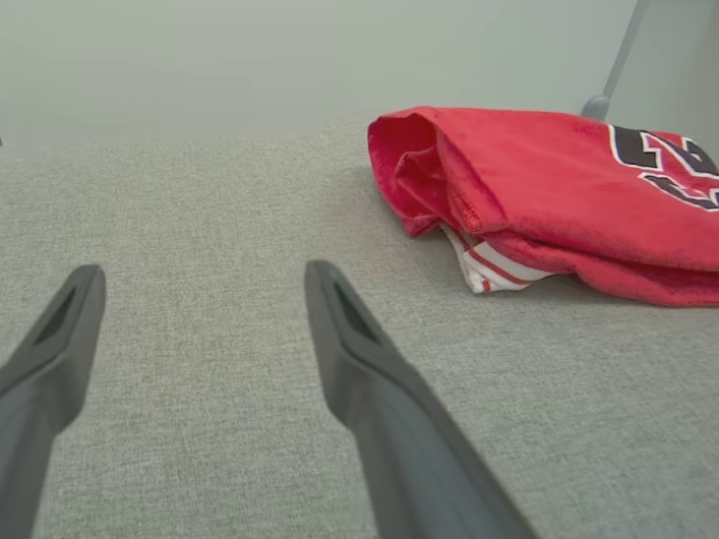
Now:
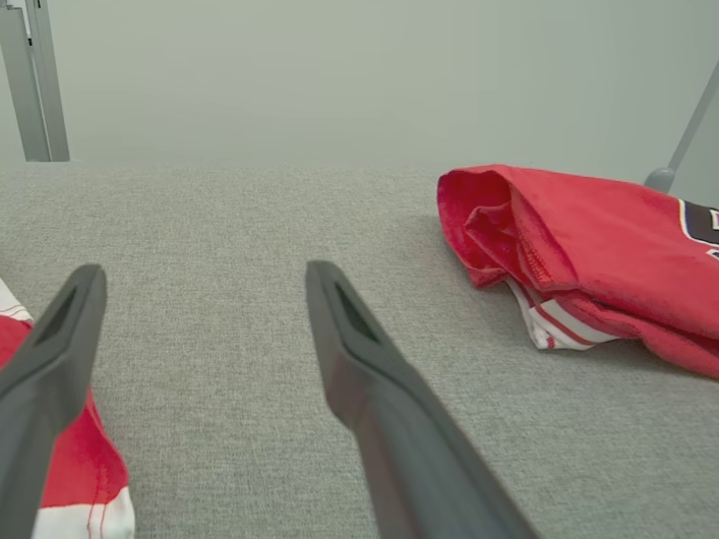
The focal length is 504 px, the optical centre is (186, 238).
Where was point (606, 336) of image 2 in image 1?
[541, 273]
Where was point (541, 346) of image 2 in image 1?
[477, 290]
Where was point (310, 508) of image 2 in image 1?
[245, 493]
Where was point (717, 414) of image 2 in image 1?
[656, 340]
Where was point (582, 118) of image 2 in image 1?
[514, 53]
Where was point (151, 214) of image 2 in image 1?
[74, 194]
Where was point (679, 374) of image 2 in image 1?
[617, 303]
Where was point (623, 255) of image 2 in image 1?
[553, 188]
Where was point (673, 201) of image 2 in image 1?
[603, 127]
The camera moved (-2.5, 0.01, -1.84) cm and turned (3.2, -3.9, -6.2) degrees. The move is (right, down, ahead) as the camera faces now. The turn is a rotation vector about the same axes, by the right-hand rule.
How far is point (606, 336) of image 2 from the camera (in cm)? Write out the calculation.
Match in image 1: (541, 273)
Lens distortion: too large to triangulate
Estimated depth ≈ 24.2 cm
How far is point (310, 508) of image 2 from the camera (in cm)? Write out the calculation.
Match in image 1: (245, 493)
Lens distortion: small
Corrected for the turn = (245, 493) rotated by (-3.2, 3.9, 6.2) degrees = (252, 539)
Parallax in x = 252 − 310 = -58 px
Pixels from centre = 252 − 186 = 66 px
Depth = (focal length × move right − pixels from centre × move ahead) / parallax = (504 × (-2.5) − 66 × (-1.84)) / (-58) = (-1260 − (-121.44)) / (-58) = -1138.56 / (-58) = 19.6 cm
